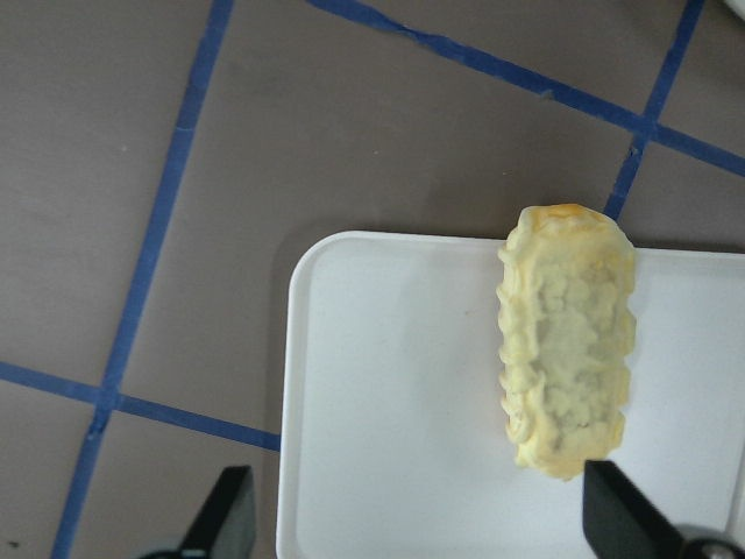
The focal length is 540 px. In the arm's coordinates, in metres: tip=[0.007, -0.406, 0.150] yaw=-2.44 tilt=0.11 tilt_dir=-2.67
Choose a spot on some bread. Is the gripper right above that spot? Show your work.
Bread: at (567, 325)
Where the gripper would land: (369, 347)
Error right in the image ≈ 0.096 m
Error up in the image ≈ 0.018 m
Image right, in the arm's axes = (cos(yaw), sin(yaw)) = (cos(-2.44), sin(-2.44)) = (-0.764, -0.645)
Image up, in the arm's axes = (-sin(yaw), cos(yaw)) = (0.645, -0.764)
Move = error right * image right + error up * image up = 0.096 * (-0.764, -0.645) + 0.018 * (0.645, -0.764) = (-0.062, -0.076) m
Goal = tip + move = (0.007, -0.406) + (-0.062, -0.076) = (-0.055, -0.482) m
Distance to move = sqrt((-0.062)^2 + (-0.076)^2) = 0.098 m
Lined up (within 0.02 m)? 0.098 >= 0.02, so no
